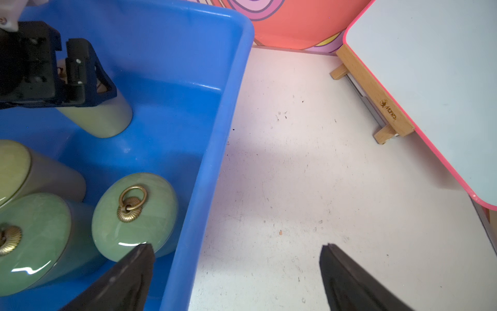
### If the gripper slid straight sideways into the pale yellow-green tea canister seen at (99, 118), which side of the pale yellow-green tea canister seen at (99, 118), as the camera sees it, would not take the hit, right or left?
Left

### To keep the part of the pink-edged whiteboard seen at (430, 81) in view, which half of the photo should you cover, the left or right?
Left

